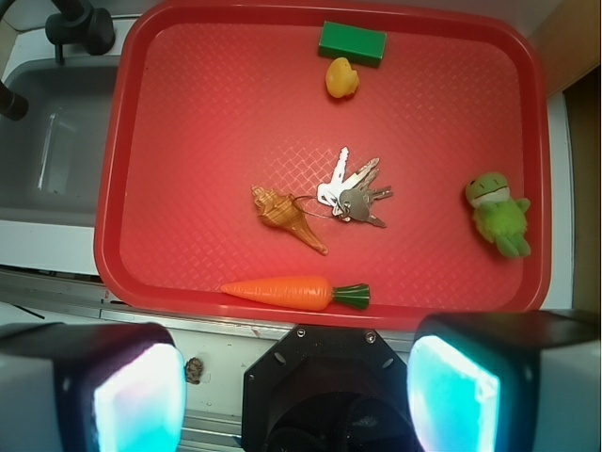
the green block at (353, 43) depth estimate: 28.5 centimeters.
the red tray at (189, 113) rearward offset from the green plush frog at (499, 213): 4.6 centimeters.
range to the tan spiral seashell at (285, 217): 27.7 centimeters.
the toy carrot at (293, 292) observed depth: 26.6 centimeters.
real distance the green block at (353, 43) to the tan spiral seashell at (285, 217): 17.6 centimeters.
